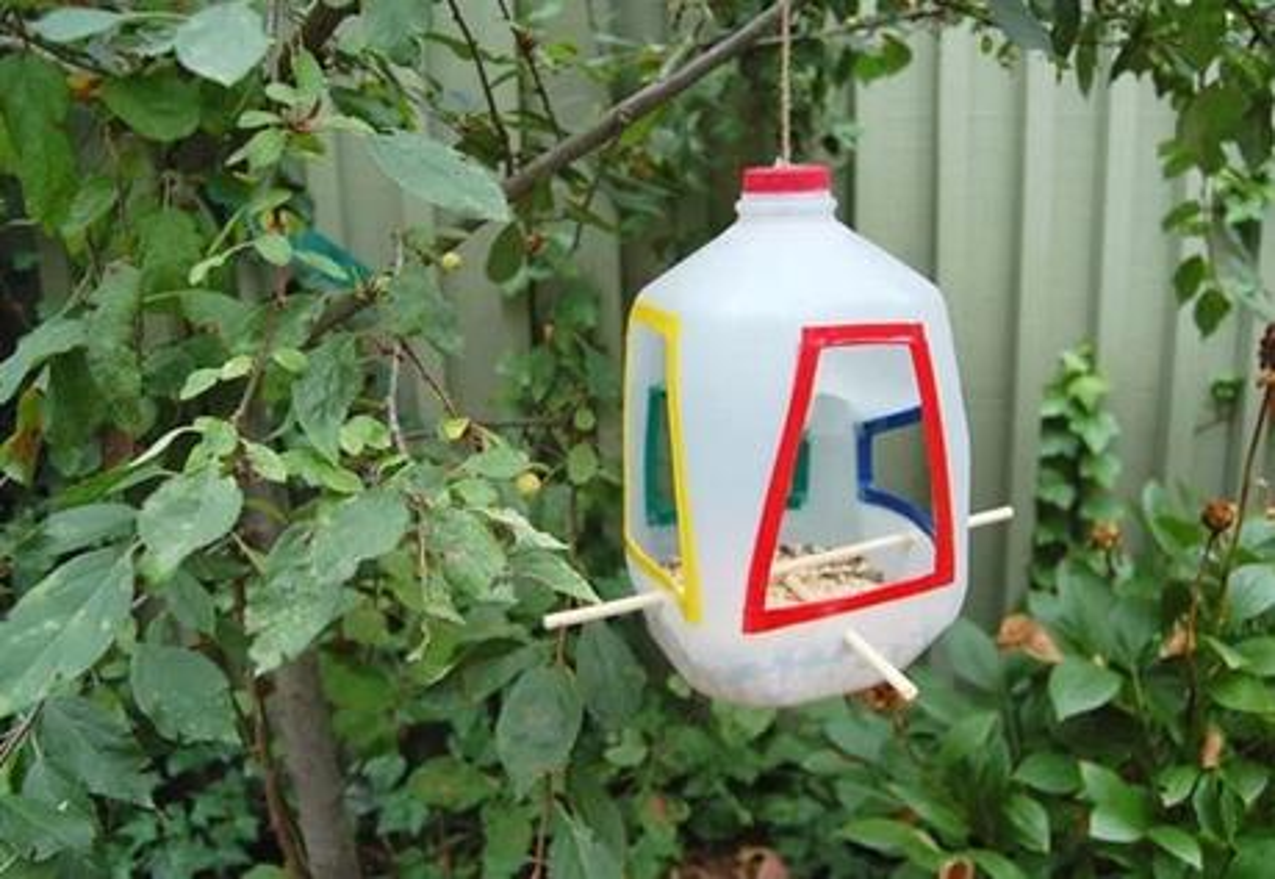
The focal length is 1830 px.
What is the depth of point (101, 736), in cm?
79.7
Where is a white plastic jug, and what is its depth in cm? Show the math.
Pixel: (791, 450)
Opposite edges: (791, 167), (796, 700)
Apparent size = √((796 - 791)² + (700 - 167)²) = 533 px
True size ≈ 24.6 cm
Depth = focal length × true size / apparent size = 1830 × 24.6 / 533 = 84.5 cm
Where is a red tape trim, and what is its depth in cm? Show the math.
Pixel: (788, 464)
Opposite edges: (813, 619), (893, 325)
Apparent size = √((893 - 813)² + (619 - 325)²) = 305 px
True size ≈ 13.8 cm
Depth = focal length × true size / apparent size = 1830 × 13.8 / 305 = 82.8 cm
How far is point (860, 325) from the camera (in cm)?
81.3
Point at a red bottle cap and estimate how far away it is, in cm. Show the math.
Pixel: (788, 178)
Opposite edges: (744, 181), (830, 176)
Apparent size = √((830 - 744)² + (181 - 176)²) = 86 px
True size ≈ 4.0 cm
Depth = focal length × true size / apparent size = 1830 × 4.0 / 86 = 85.1 cm
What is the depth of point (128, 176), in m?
0.86
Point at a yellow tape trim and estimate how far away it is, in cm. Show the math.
Pixel: (680, 464)
Opposite edges: (649, 306), (688, 619)
Apparent size = √((688 - 649)² + (619 - 306)²) = 315 px
True size ≈ 14.6 cm
Depth = focal length × true size / apparent size = 1830 × 14.6 / 315 = 84.8 cm
